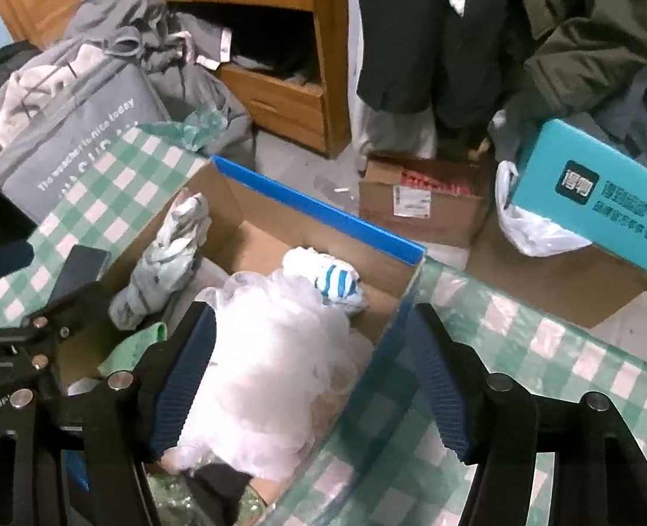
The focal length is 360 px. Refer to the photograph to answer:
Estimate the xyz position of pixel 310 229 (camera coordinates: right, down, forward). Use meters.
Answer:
(-0.012, -0.031, 0.330)

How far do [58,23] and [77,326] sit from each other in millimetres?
1124

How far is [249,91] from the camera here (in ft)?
2.813

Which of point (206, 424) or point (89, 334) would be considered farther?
point (89, 334)

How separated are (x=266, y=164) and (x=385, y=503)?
2.859 feet

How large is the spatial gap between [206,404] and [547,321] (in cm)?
31.5

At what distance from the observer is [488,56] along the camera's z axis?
1.279ft

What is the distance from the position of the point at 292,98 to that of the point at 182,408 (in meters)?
0.823

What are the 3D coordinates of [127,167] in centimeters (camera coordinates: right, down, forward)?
(-30.4, -14.1, 49.0)

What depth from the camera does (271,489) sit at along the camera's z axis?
11.10 inches

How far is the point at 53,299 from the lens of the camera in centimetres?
39.4

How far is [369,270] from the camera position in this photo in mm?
330

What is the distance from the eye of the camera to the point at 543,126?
36.3 cm

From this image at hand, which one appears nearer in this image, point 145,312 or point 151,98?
point 145,312

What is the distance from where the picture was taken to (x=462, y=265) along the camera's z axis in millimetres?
768

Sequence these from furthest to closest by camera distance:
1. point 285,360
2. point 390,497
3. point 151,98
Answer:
point 151,98
point 390,497
point 285,360

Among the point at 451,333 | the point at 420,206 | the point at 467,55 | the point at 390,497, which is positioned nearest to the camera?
the point at 390,497

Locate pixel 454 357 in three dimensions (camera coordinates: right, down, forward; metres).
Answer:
(0.035, 0.026, 0.090)

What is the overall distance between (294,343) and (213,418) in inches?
3.00

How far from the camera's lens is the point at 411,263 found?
0.275 meters

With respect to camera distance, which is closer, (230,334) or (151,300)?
(230,334)

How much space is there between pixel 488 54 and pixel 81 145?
645 mm

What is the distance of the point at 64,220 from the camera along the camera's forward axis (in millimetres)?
453
